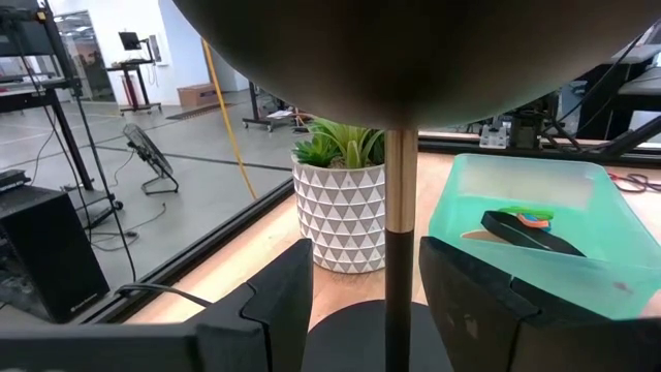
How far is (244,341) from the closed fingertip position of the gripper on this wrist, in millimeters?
66

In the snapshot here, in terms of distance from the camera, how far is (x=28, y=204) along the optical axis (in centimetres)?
137.7

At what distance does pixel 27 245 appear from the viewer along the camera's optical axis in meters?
1.358

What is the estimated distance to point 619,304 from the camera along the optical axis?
0.900 ft

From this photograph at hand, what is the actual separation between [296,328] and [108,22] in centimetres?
606.0

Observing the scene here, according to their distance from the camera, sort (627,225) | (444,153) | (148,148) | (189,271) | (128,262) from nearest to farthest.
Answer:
(627,225)
(189,271)
(444,153)
(128,262)
(148,148)

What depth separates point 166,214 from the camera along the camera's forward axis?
230.5cm

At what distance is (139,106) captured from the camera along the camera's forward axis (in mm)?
5010

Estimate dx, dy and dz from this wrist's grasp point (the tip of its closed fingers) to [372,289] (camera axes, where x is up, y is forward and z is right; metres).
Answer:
(-0.088, 0.248, 0.032)

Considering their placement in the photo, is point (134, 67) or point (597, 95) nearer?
point (597, 95)

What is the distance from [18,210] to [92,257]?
14.47 inches

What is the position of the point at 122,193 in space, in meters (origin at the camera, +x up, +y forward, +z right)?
(-0.037, 2.688, -1.709)

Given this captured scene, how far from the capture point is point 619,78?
983 millimetres

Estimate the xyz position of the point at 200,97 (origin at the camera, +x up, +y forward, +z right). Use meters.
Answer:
(1.472, 5.356, -2.131)

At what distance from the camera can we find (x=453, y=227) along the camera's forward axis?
456 mm

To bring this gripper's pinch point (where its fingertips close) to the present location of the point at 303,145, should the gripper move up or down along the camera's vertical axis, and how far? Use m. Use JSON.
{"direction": "up", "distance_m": 0.069}

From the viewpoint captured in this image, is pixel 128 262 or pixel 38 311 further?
pixel 128 262

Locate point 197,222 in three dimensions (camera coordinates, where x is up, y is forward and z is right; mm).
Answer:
(-219, 2189, -890)

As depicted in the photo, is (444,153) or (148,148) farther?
(148,148)

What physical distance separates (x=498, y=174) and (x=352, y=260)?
285mm

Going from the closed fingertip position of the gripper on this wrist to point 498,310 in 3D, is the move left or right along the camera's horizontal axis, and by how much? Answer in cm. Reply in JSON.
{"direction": "right", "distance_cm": 2.1}

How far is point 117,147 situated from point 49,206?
8.850ft

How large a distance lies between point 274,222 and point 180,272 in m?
0.161

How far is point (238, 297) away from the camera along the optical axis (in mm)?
67

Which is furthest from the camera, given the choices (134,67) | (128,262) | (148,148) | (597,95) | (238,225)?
(134,67)

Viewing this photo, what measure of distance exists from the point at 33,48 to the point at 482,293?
8.051 ft

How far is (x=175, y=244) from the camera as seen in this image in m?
1.953
